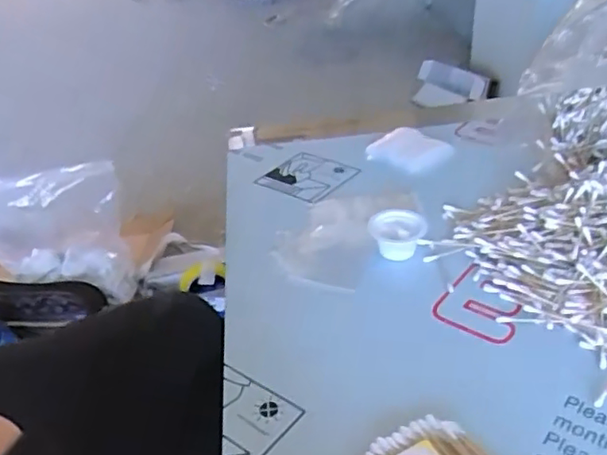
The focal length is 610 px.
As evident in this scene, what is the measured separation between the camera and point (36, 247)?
1157mm

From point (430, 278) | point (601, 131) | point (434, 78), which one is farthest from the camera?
point (434, 78)

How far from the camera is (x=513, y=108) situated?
2.531ft

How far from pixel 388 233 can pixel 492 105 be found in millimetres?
352

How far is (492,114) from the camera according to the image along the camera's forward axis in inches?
31.43

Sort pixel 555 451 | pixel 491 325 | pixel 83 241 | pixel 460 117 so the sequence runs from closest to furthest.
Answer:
pixel 555 451, pixel 491 325, pixel 460 117, pixel 83 241

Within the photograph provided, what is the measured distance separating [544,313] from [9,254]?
3.288 ft

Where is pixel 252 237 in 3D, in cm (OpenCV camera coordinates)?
(-5.0, 1.0, 60.9)

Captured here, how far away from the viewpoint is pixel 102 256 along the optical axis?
43.74 inches

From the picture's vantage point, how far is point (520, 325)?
19.18 inches

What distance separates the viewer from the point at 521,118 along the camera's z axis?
0.742m

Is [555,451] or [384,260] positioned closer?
[555,451]

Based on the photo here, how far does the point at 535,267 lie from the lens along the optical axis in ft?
1.688

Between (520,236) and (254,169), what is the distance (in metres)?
0.336

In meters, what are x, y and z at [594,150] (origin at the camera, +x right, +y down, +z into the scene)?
(0.302, -0.080, 0.625)

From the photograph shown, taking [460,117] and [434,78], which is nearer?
[460,117]

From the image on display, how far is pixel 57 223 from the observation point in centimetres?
111.9

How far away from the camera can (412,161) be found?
2.398 ft

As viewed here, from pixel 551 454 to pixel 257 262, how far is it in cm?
30.4

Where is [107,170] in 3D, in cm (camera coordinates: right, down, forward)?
(-32.1, -9.4, 102.6)

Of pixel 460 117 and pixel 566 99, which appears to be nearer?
pixel 566 99

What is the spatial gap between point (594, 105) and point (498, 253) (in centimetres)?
21.8

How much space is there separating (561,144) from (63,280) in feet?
2.827
